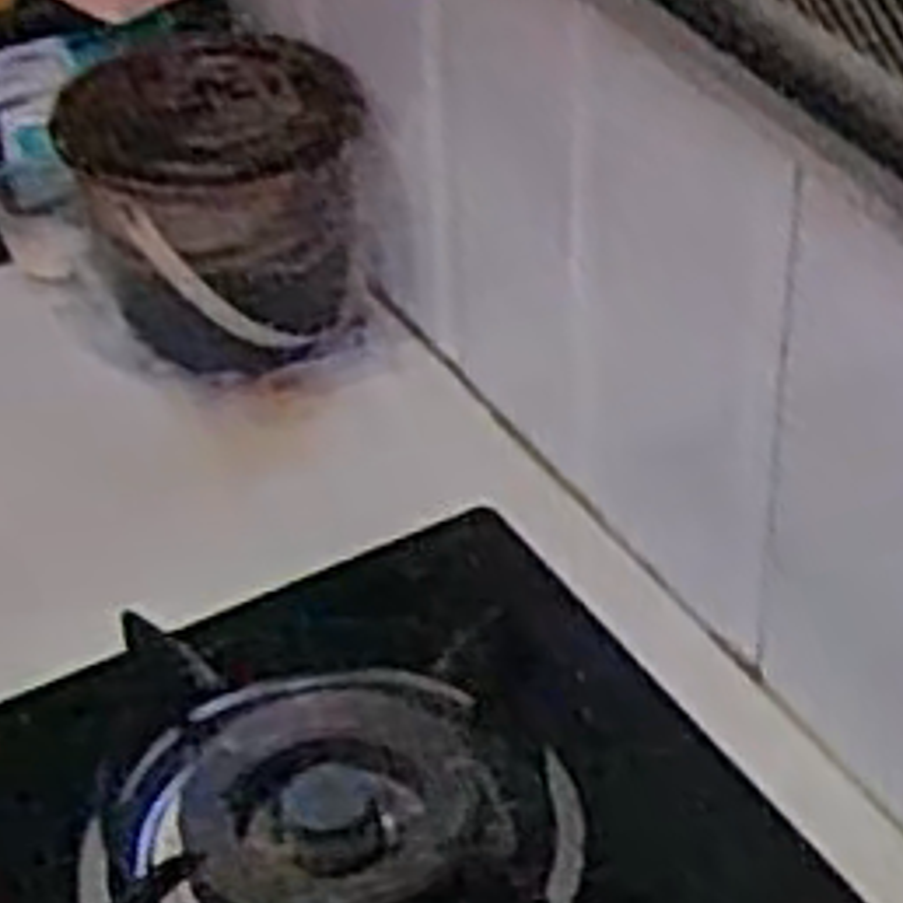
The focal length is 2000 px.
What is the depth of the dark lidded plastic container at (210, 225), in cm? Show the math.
Edges: (212, 29), (212, 381)
Physical size ≈ 20.0 cm
Size in pixels = 381 − 29 = 352 px
Depth = focal length × physical size / size in pixels = 2000 × 20.0 / 352 = 113.6 cm
